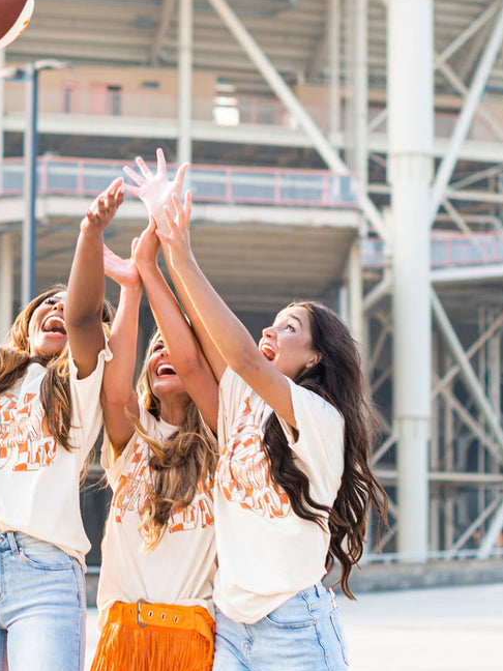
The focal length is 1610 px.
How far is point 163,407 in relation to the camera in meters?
4.79

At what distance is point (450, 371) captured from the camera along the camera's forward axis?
4119cm

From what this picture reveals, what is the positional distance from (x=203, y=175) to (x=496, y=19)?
12116 mm

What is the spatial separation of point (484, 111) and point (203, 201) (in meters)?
13.0

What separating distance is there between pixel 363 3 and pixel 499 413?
1170 centimetres

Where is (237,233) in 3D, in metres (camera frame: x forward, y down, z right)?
(34.08, -2.15, -0.30)

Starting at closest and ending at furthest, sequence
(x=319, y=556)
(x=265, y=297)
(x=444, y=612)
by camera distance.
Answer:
(x=319, y=556) < (x=444, y=612) < (x=265, y=297)

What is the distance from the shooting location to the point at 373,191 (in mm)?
40690

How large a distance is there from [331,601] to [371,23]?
124 ft

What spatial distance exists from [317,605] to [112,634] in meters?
0.58

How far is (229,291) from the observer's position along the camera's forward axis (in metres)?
39.1

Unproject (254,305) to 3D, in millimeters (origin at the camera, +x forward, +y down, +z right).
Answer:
(41212, -750, 60)

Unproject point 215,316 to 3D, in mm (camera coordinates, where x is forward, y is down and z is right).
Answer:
(4384, -52, -97)

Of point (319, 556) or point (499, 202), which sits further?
point (499, 202)

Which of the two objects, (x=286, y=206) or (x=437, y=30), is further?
(x=437, y=30)

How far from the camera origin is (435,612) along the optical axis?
2300 cm

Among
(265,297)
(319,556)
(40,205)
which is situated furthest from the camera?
(265,297)

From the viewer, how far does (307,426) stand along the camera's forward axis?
436cm

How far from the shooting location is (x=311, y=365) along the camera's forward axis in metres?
4.65

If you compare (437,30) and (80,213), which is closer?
(80,213)

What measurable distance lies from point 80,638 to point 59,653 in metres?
0.13

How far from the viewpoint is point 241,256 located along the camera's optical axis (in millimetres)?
35806

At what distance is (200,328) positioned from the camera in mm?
4627
